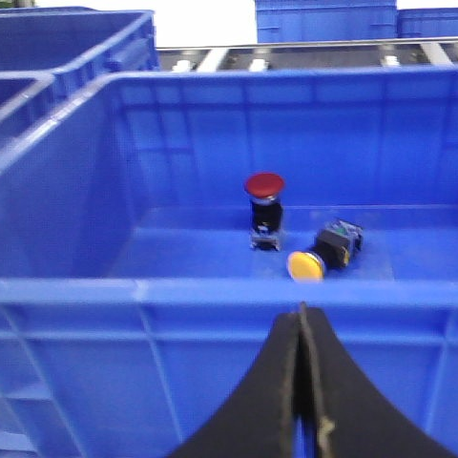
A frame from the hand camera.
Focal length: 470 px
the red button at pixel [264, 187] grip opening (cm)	4
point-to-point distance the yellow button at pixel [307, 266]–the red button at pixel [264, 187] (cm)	9
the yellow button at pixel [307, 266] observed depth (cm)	43
